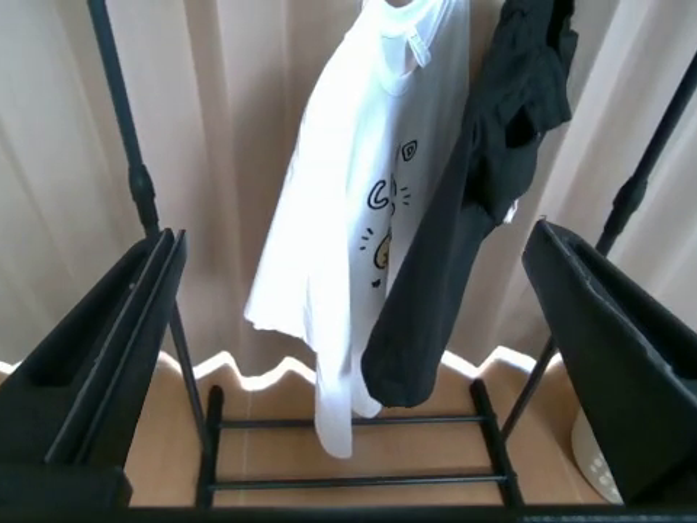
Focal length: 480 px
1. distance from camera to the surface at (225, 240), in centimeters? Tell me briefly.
Seen from the camera, the surface at (225, 240) lies at a depth of 107.4 centimetres.
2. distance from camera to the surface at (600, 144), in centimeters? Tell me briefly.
Seen from the camera, the surface at (600, 144) lies at a depth of 102.9 centimetres.
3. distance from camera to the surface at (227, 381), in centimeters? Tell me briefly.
Seen from the camera, the surface at (227, 381) lies at a depth of 142.4 centimetres.
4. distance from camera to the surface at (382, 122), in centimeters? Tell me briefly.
Seen from the camera, the surface at (382, 122) lies at a depth of 55.3 centimetres.
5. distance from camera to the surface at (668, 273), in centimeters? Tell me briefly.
Seen from the camera, the surface at (668, 273) lies at a depth of 127.3 centimetres.
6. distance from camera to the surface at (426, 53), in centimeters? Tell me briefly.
Seen from the camera, the surface at (426, 53) lies at a depth of 57.2 centimetres.
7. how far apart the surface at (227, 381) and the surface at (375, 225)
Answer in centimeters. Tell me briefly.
Measured in 3D, the distance from the surface at (227, 381) to the surface at (375, 225) is 97.3 centimetres.
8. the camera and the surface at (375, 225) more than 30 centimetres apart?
yep
